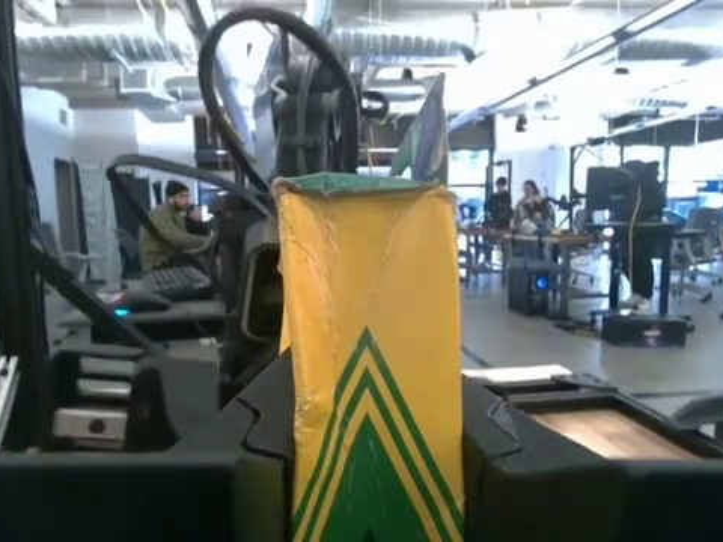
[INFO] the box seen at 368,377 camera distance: 2.7 inches
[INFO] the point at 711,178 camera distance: 186.1 inches
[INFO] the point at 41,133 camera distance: 169.2 inches
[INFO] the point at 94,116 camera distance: 177.8 inches
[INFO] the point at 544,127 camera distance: 189.4 inches
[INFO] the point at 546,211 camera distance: 180.2 inches
